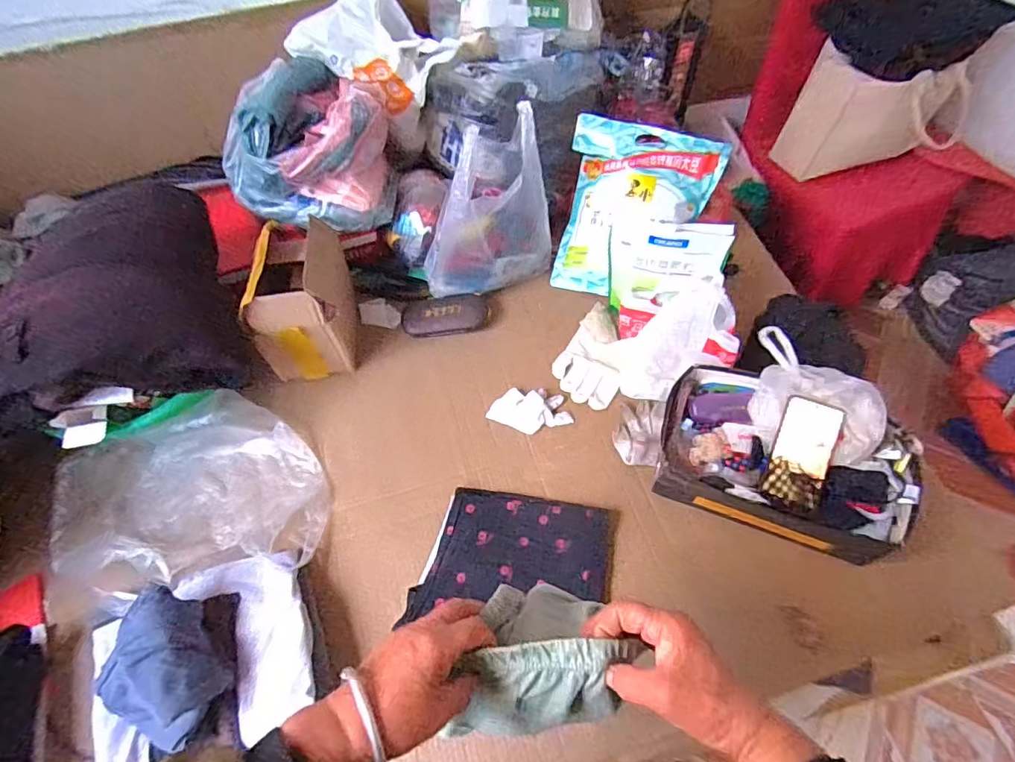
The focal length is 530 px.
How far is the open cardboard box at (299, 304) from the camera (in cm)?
95.4
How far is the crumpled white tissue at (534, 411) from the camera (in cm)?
93.7
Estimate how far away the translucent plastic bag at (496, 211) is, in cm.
98.5
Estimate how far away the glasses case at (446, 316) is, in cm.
104.4
